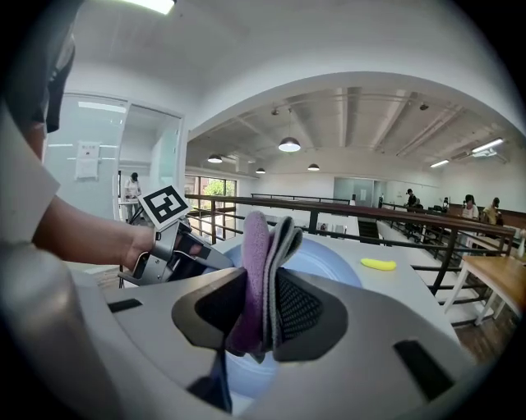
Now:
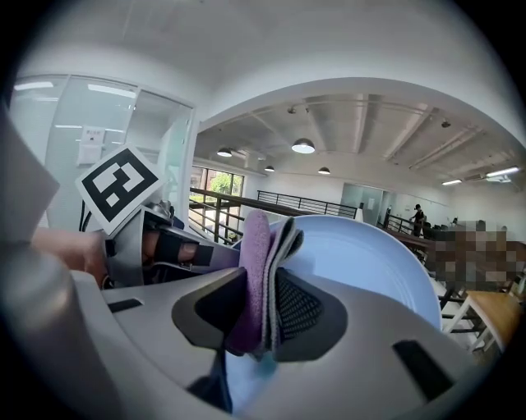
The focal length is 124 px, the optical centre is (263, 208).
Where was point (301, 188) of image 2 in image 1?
[293, 186]
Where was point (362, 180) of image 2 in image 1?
[352, 172]
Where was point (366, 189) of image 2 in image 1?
[356, 180]
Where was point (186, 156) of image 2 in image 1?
[179, 165]
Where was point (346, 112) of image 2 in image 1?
[328, 108]
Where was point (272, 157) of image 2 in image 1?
[262, 160]
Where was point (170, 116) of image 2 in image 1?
[159, 127]
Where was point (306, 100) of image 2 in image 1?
[289, 100]
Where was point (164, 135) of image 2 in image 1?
[155, 147]
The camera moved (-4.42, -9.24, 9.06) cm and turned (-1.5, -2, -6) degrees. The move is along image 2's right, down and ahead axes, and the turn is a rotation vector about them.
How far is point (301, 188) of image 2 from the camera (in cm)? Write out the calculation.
Match in image 1: (293, 186)
Lens distortion: small
Corrected for the turn = (293, 186) rotated by (1.5, 2, 6) degrees = (300, 186)
Shift in y = 186 − 188 = -2 px, too small to triangulate
Depth by eye ≈ 644.5 cm
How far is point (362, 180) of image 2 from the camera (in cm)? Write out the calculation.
Match in image 1: (352, 172)
Lens distortion: too large to triangulate
Depth by eye ≈ 488.0 cm
